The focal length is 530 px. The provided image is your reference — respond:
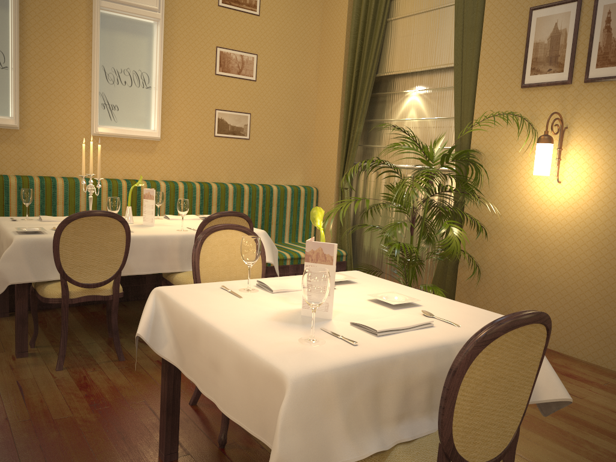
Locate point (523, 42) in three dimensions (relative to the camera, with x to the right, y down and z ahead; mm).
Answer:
(1721, -1505, 4257)

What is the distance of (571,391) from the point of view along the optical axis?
3329mm

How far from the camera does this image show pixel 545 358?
1.92 meters

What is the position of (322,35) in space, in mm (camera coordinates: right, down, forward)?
(176, -2338, 6388)

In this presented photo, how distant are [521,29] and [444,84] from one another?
1.02 meters

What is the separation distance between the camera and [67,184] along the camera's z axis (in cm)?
484

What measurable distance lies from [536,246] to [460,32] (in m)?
2.03

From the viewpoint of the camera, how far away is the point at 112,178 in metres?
5.19

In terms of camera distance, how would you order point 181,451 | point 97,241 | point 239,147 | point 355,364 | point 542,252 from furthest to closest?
point 239,147, point 542,252, point 97,241, point 181,451, point 355,364

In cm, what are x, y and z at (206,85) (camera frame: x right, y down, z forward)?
(-108, -154, 566)

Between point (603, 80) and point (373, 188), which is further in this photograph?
point (373, 188)

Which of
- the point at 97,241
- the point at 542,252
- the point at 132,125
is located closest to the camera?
the point at 97,241

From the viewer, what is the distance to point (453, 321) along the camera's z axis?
198 cm

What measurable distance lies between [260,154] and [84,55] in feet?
6.84

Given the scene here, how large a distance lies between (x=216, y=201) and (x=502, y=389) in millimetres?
4561

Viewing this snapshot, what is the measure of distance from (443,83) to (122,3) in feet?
10.4

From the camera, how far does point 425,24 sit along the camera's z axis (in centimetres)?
525

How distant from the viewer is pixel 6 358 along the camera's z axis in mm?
3261

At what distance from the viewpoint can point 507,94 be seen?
4386 mm

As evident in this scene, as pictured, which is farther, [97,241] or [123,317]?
[123,317]

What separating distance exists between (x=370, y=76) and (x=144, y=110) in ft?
7.88

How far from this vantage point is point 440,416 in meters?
1.38

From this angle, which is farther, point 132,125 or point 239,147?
point 239,147
